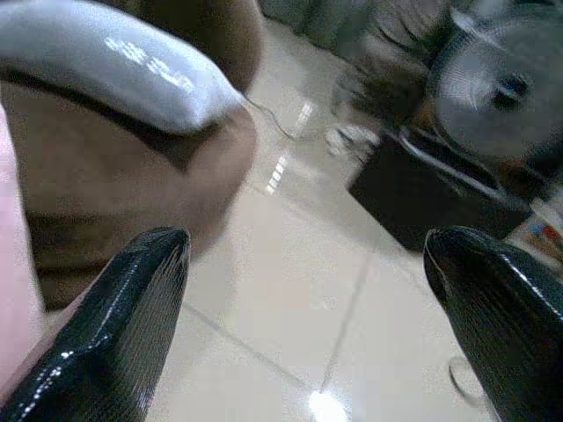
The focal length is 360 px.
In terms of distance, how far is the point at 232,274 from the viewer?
100.4 cm

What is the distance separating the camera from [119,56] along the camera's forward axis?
0.572 m

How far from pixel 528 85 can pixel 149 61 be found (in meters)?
1.105

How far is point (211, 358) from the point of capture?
32.62 inches

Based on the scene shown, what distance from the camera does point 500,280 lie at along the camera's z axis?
0.233 feet

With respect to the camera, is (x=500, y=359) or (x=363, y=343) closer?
(x=500, y=359)

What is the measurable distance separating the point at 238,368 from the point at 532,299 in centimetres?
86.2

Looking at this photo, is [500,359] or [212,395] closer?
[500,359]

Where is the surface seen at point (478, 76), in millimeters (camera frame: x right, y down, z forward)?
(645, -420, 1148)

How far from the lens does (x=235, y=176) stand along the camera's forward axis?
2.631ft

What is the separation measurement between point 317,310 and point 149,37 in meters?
0.794

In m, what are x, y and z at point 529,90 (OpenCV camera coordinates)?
(0.768, -0.357, 1.087)

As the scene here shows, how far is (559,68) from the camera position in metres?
1.037

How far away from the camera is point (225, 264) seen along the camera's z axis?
1.019 meters

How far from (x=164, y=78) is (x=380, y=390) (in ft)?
2.912

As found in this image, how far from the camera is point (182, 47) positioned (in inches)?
24.51

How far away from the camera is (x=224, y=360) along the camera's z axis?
2.738 ft

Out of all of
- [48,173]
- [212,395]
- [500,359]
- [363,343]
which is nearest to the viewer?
[500,359]

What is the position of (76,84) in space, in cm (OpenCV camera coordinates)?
(-34.9, -21.0, 61.5)

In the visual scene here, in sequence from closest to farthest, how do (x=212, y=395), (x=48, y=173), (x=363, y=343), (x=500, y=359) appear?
(x=500, y=359)
(x=48, y=173)
(x=212, y=395)
(x=363, y=343)

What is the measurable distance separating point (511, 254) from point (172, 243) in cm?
7.5

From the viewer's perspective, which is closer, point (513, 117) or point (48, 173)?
point (48, 173)

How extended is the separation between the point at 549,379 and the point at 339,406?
917 millimetres
